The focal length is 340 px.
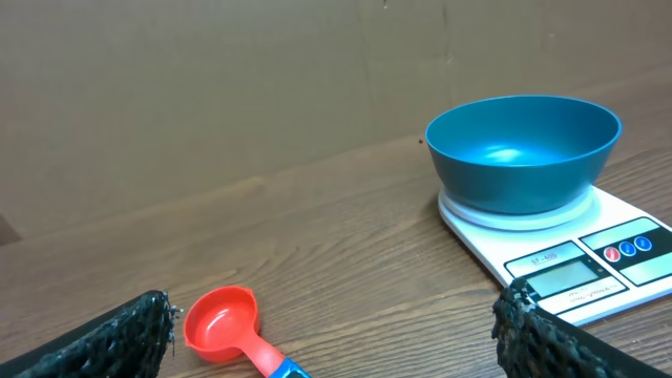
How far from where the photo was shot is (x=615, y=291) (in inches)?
9.98

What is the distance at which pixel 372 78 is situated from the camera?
581mm

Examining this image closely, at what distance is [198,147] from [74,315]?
29.6 centimetres

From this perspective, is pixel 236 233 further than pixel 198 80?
No

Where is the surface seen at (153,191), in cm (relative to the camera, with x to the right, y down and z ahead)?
(-32.2, 0.4, 59.6)

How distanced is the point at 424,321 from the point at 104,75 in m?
0.55

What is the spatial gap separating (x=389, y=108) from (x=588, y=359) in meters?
0.58

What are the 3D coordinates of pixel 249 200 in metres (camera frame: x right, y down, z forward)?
(-0.139, 0.016, 0.540)

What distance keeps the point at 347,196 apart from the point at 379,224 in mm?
88

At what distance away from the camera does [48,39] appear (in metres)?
0.47

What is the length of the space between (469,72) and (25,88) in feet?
2.31

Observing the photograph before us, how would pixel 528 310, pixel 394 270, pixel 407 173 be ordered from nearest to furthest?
pixel 528 310 → pixel 394 270 → pixel 407 173

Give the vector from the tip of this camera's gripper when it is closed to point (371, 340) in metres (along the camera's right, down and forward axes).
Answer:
(0.029, 0.090, 0.184)

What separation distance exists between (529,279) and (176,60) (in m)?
0.54

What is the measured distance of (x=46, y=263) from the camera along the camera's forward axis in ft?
1.64

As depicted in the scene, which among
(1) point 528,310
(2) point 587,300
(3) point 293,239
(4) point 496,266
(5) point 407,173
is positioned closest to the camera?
(1) point 528,310

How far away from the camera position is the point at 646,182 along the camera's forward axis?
0.38 m

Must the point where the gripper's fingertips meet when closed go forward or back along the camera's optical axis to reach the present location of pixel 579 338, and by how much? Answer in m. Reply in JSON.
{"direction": "back", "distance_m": 0.027}

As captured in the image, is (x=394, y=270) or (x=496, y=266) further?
(x=394, y=270)

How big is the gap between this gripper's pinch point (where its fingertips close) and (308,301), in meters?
0.25

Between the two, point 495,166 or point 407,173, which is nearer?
point 495,166

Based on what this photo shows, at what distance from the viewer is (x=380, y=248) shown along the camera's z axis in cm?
37.4

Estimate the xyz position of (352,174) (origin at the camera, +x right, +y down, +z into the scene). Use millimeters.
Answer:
(23, -23, 541)

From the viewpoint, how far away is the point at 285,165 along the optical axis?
621 mm

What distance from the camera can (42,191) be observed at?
560 mm

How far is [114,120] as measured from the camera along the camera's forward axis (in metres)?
0.53

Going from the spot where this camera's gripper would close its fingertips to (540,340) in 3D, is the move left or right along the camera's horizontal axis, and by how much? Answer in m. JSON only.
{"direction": "right", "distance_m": 0.047}
